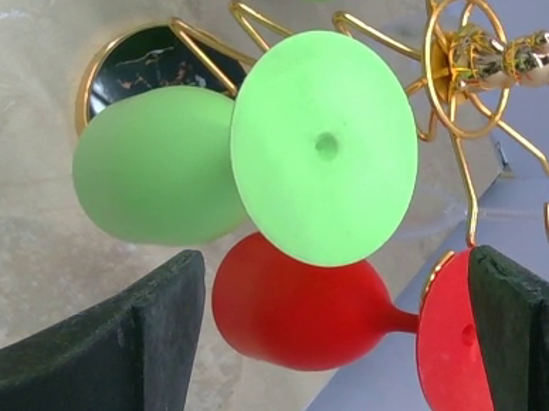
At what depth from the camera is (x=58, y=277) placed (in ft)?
1.42

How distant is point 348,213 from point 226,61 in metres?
0.34

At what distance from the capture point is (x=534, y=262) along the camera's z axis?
0.64 m

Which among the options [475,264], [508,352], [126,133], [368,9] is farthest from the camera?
[368,9]

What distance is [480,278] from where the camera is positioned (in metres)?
0.13

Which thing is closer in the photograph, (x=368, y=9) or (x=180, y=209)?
(x=180, y=209)

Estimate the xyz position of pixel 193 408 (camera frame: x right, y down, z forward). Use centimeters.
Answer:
(-6.9, 17.7, 49.9)

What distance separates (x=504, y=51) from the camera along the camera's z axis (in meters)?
0.22

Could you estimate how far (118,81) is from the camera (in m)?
0.43

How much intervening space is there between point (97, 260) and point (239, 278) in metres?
0.17

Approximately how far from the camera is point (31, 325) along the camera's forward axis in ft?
1.39

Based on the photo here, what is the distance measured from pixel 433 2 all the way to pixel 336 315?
0.504ft

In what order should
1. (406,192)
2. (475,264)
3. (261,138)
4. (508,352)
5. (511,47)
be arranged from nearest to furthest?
1. (508,352)
2. (475,264)
3. (261,138)
4. (406,192)
5. (511,47)

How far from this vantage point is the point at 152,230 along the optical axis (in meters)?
0.26

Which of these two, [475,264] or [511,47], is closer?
[475,264]

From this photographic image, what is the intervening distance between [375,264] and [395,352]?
4.02 inches

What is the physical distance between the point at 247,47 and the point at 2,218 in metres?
0.25

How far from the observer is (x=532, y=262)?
637 mm

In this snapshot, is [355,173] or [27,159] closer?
[355,173]

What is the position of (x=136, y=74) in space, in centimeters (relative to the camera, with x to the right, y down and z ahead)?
(-10.5, -10.1, 44.0)

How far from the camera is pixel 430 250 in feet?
2.24

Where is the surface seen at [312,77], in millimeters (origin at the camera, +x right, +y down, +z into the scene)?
(12, -40, 173)

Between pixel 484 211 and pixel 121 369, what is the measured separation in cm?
74.7
